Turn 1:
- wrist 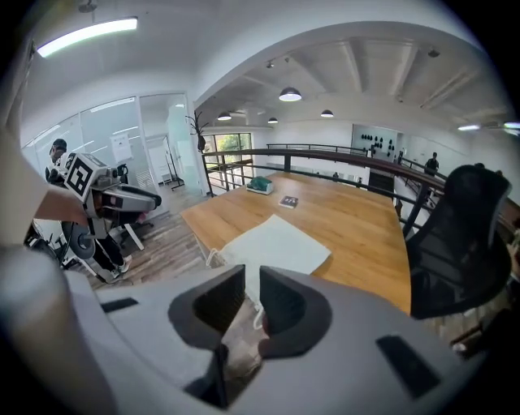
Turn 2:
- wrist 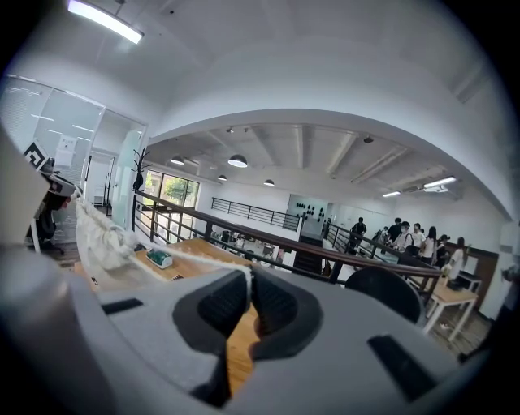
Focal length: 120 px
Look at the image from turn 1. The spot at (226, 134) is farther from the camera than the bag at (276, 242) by 5678 mm.
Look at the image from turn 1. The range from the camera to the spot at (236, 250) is 355 mm.
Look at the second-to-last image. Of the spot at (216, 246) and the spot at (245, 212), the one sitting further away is the spot at (245, 212).
